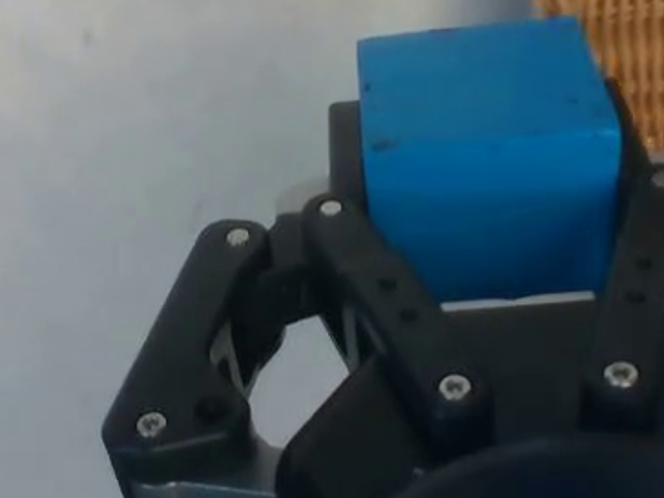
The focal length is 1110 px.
Operator: Tell me how far into the scene the surface at x=6, y=477 sits, measured from the camera. No need to be exact. Spell it out.
Robot: twenty-two inches
Operator: Tell me how far into the scene the surface at x=61, y=93 sits, measured from the camera. No need to be exact. Spell it out.
Robot: seventeen inches
Operator: Tell me how far into the scene the surface at x=35, y=440 sits, measured from the camera. No need to be exact. Spell it out.
Robot: twenty-one inches
Operator: Tell me how far into the scene the surface at x=599, y=61 sits, measured from the camera. No need to be exact. Spell it out.
Robot: sixteen inches
